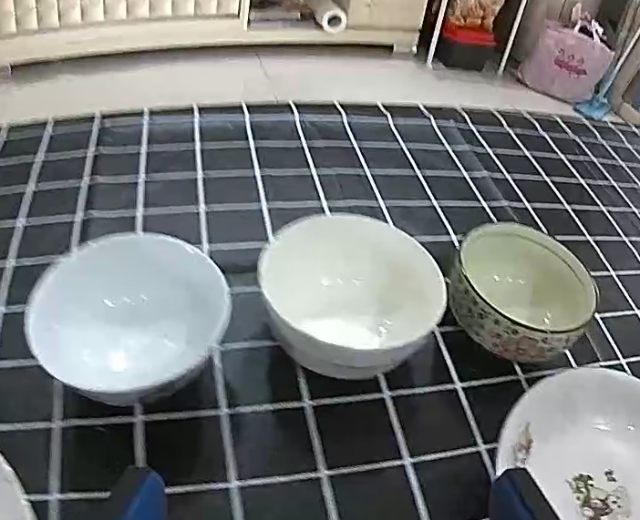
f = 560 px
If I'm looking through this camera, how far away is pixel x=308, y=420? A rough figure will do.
34 cm
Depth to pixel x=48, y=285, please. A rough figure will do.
31 cm
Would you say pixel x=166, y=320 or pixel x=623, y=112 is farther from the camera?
Pixel x=623, y=112
